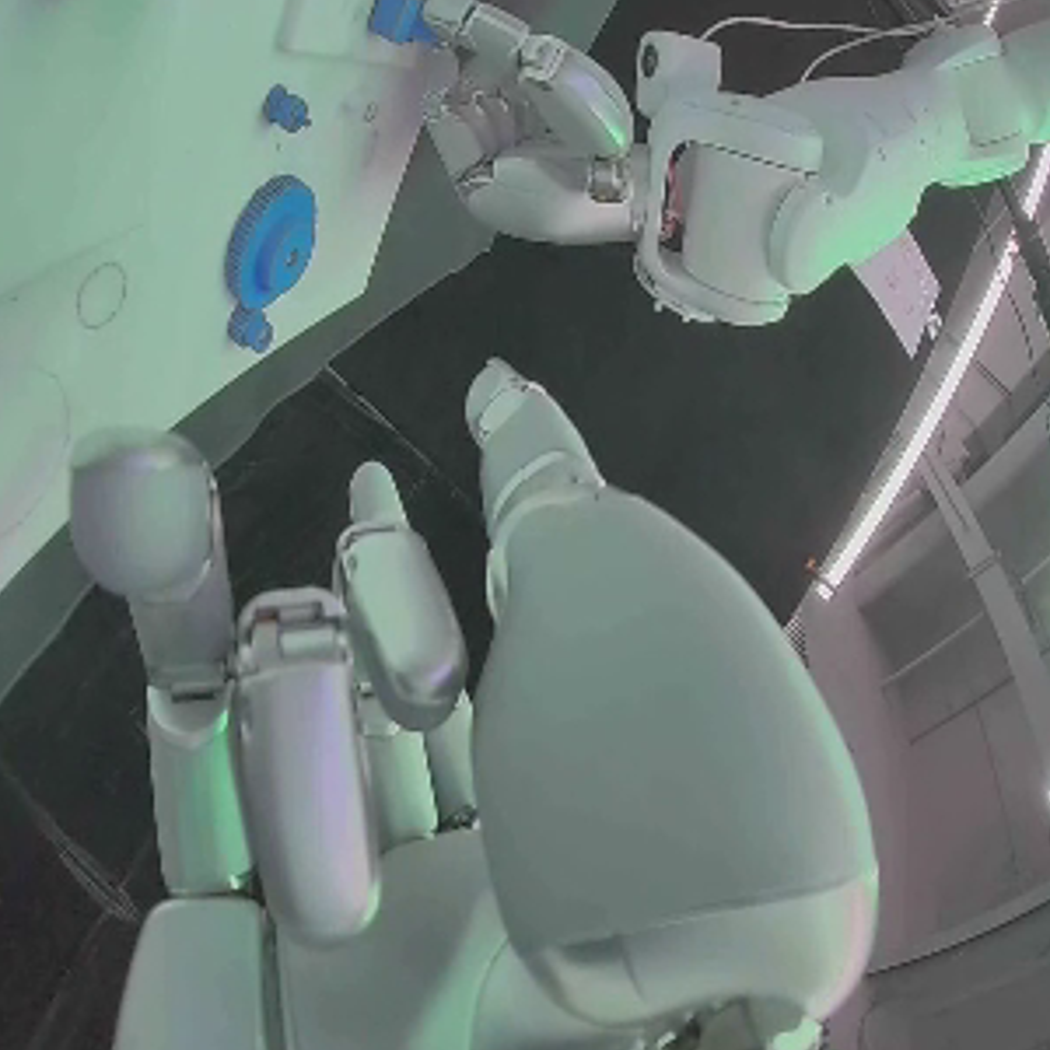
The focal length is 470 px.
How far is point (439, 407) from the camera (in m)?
1.00
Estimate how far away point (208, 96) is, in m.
0.12
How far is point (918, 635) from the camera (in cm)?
207.9
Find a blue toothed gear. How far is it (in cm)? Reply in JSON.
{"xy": [271, 246], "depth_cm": 19.7}
